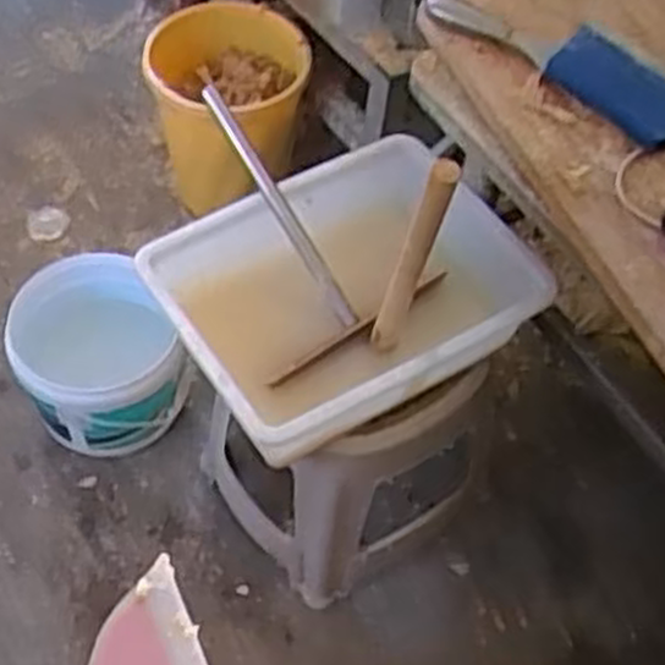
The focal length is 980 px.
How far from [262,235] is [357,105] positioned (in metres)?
0.438

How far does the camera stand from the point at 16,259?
1524 mm

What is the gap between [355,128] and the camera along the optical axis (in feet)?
4.524

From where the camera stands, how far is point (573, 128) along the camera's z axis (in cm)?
91.8

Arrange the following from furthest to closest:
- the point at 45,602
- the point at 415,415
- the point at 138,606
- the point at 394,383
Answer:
the point at 45,602 > the point at 415,415 > the point at 394,383 > the point at 138,606

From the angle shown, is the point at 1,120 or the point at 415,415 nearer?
the point at 415,415

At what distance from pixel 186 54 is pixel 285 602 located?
0.791 meters

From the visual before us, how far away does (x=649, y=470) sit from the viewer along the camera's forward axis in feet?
4.137

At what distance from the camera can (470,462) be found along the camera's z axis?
1.323 metres

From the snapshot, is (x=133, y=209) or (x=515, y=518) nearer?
(x=515, y=518)

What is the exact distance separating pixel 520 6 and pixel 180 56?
613 millimetres

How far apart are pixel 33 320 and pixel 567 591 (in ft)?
2.481

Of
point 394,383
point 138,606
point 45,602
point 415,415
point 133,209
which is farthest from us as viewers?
point 133,209

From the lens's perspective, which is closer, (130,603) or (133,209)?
(130,603)

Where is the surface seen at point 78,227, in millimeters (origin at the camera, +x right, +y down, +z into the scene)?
(-405, -167, 1545)

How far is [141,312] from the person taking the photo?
1.279 meters

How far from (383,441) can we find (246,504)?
0.992ft

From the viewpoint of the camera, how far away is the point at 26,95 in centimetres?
170.2

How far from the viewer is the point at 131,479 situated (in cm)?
131.3

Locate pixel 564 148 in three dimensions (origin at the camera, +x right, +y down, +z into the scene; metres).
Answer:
(0.207, -0.165, 0.902)

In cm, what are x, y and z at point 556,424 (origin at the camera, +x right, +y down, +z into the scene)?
(30.2, 12.6, 134.0)

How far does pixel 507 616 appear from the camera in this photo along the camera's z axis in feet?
4.030

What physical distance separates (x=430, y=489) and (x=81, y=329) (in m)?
0.501
